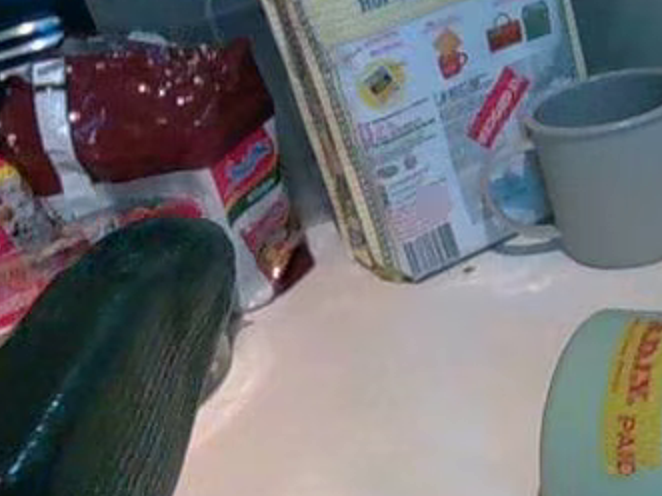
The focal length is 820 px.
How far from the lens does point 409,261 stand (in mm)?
462

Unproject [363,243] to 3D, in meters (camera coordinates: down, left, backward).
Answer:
(-0.003, -0.019, -0.489)

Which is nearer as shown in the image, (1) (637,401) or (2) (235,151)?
(1) (637,401)

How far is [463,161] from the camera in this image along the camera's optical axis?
1.461ft

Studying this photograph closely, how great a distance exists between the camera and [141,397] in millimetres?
78

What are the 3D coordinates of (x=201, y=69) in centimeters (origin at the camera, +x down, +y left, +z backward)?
(-10.5, 7.5, -47.7)

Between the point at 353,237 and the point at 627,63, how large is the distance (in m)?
0.198

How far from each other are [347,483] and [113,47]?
304 millimetres

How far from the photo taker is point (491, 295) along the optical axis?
17.13 inches

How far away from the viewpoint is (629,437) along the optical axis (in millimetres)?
209

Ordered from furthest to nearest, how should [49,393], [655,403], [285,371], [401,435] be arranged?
[285,371]
[401,435]
[655,403]
[49,393]

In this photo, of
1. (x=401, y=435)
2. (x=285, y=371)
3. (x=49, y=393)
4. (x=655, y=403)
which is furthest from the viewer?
(x=285, y=371)

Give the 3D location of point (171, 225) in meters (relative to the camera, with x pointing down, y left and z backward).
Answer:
(-0.003, 0.018, -0.097)

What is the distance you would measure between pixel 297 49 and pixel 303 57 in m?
0.011

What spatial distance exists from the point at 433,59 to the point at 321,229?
0.666ft

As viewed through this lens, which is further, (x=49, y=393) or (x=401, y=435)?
(x=401, y=435)

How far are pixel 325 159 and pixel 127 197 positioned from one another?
0.118 m

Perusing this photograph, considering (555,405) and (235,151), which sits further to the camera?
(235,151)

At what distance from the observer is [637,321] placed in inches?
9.10

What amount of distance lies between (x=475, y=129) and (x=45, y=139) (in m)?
0.247

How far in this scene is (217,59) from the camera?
0.479 m

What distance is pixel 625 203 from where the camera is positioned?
1.294ft

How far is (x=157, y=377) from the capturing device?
8.2cm
